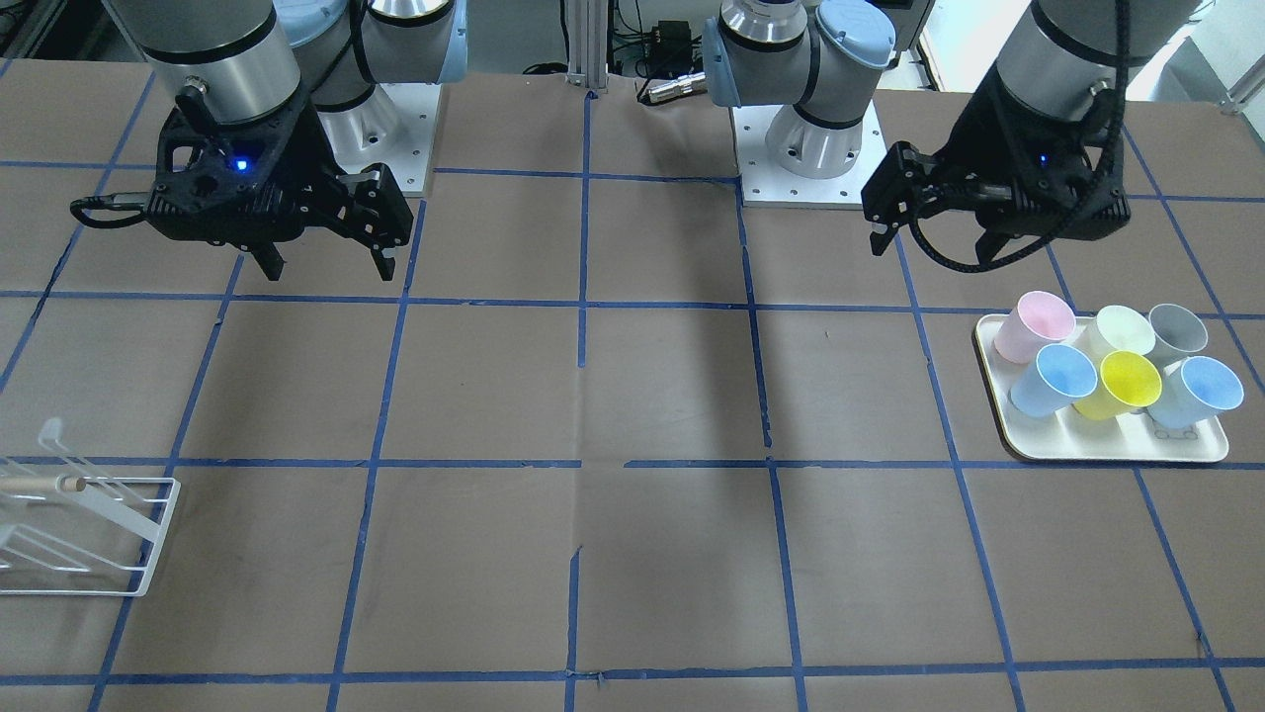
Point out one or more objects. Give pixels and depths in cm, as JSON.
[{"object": "grey plastic cup", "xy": [1177, 333], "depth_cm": 92.8}, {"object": "aluminium frame post", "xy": [588, 36], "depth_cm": 110.8}, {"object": "white wire cup rack", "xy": [65, 529], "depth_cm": 77.6}]
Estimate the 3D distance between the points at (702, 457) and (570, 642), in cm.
26.7
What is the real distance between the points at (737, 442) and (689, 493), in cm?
9.5
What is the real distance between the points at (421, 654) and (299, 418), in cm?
33.5
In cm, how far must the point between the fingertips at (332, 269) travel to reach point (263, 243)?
5.3
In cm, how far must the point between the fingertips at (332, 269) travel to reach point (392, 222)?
9.8
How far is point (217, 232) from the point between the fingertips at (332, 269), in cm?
16.2
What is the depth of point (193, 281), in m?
0.956
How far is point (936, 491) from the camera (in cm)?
85.7
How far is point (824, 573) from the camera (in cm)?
80.2
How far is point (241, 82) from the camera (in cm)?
39.1
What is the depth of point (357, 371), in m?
0.903
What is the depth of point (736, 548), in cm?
80.7
